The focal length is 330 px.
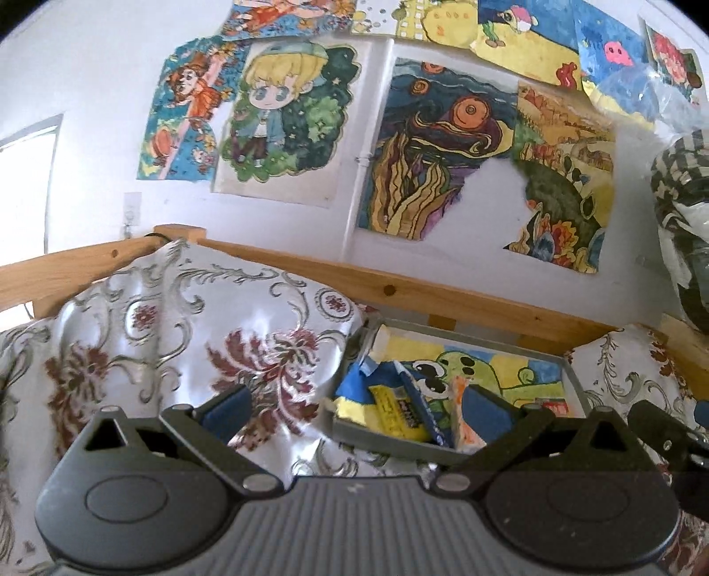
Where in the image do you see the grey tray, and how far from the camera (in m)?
(390, 436), 0.319 m

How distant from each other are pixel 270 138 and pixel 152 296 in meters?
0.394

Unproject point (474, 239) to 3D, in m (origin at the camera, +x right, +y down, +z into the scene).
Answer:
(0.222, -0.129, 0.587)

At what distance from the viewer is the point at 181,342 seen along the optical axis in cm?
31.9

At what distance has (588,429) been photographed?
0.227 feet

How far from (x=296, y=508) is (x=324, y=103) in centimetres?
65.8

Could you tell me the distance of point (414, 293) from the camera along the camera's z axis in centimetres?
55.8

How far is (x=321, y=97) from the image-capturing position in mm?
542

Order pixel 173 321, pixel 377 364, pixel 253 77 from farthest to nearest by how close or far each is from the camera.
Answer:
pixel 253 77 > pixel 377 364 > pixel 173 321

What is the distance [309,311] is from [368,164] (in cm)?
30.9

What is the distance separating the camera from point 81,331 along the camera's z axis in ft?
0.868

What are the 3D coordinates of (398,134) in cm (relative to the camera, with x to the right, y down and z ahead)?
(7.5, -32.2, 54.9)

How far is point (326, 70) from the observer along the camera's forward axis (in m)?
0.525

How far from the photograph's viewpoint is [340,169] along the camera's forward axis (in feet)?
1.888

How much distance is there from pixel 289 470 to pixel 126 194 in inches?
29.65

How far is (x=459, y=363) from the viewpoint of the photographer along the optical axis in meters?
0.501

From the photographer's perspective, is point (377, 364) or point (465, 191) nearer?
point (377, 364)

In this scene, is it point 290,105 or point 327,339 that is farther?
point 290,105
